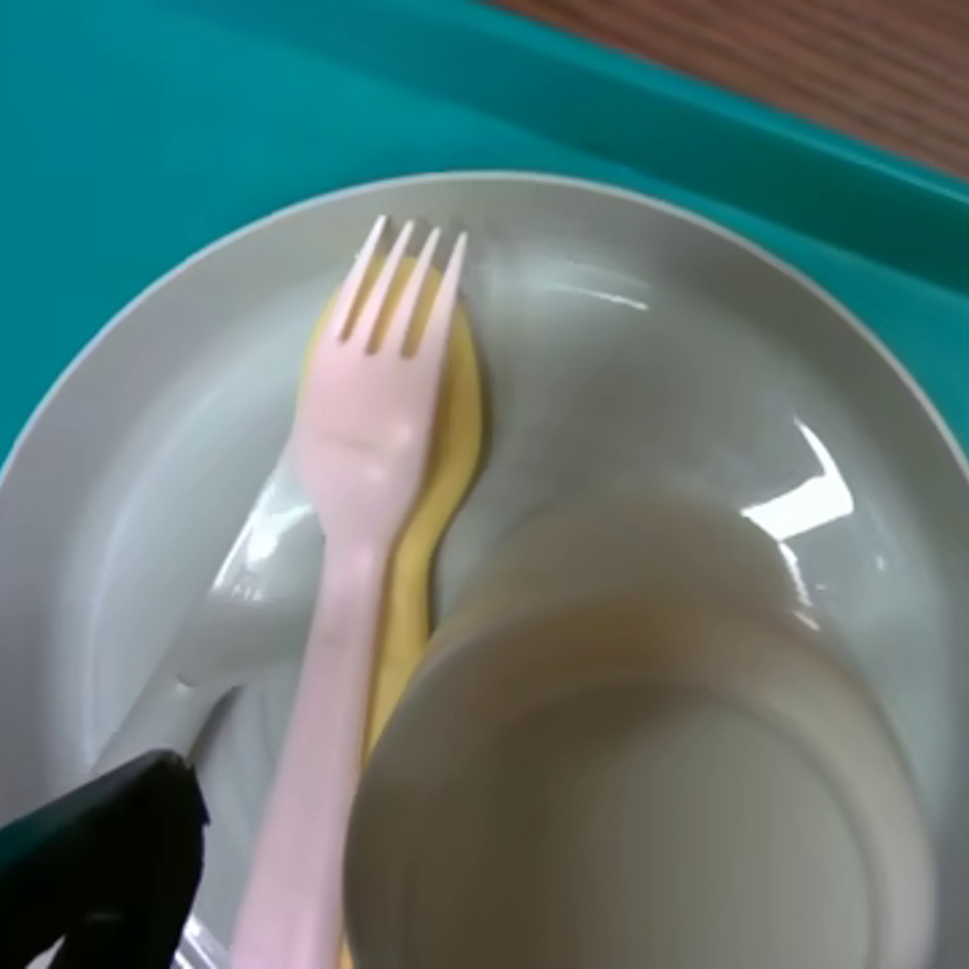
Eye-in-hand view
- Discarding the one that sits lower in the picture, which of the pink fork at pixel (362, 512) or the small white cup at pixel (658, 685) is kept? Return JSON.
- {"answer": "the pink fork"}
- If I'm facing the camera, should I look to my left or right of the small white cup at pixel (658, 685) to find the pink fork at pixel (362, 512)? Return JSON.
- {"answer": "right"}
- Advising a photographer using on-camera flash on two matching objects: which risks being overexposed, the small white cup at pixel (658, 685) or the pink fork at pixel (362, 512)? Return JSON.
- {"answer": "the small white cup"}
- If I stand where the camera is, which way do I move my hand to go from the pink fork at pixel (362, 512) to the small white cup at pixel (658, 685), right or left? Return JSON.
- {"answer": "right"}
